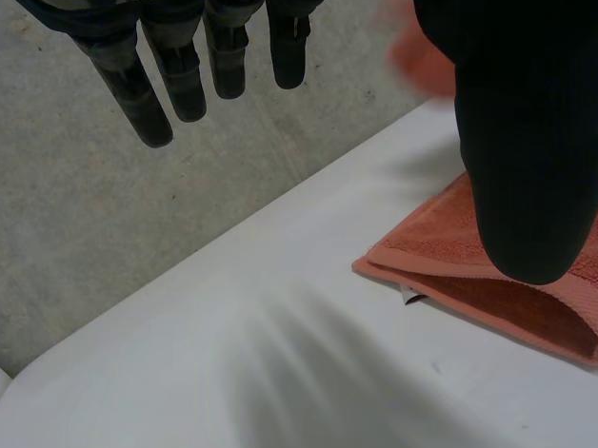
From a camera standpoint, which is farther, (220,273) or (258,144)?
(258,144)

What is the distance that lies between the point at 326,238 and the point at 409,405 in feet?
0.85

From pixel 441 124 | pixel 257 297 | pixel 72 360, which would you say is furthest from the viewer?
pixel 441 124

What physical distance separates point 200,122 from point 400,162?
33.4 centimetres

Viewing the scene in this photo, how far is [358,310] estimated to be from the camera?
30.1cm

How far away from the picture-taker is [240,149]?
0.66 meters

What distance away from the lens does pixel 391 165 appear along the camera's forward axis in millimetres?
550

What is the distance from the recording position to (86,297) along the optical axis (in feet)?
1.99

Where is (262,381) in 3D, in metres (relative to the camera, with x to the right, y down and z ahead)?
(-0.028, 0.121, 0.283)

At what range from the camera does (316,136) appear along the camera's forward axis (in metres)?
0.71

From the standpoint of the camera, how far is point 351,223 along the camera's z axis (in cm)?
45.1

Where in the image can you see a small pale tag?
(413, 297)

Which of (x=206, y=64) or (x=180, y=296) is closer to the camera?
(x=180, y=296)

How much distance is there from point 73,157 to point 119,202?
0.09m

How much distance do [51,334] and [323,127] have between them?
58.2cm

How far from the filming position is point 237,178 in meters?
0.67

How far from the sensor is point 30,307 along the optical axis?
57.9 centimetres

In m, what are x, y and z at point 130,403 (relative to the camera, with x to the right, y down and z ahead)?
(-0.155, 0.166, 0.342)
